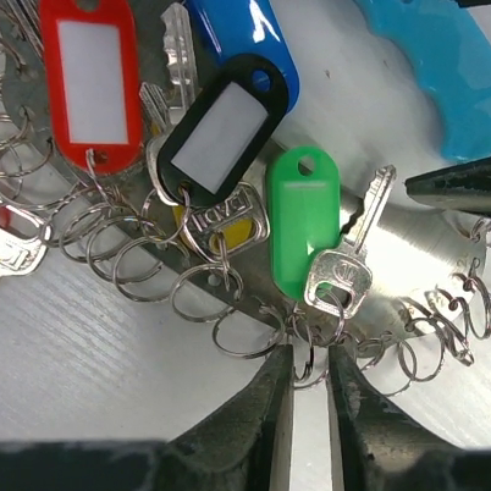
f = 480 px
<question>Should the TCP slide left or right to align with the blue handle at pixel (453, 60)?</question>
<answer>right</answer>
<question>Tell me the gap between the fingertips and the green tag at pixel (304, 186). Round it.</question>
<answer>5 centimetres</answer>
<question>Report the depth value at the blue handle at pixel (453, 60). Round it.</question>
<answer>15 centimetres</answer>
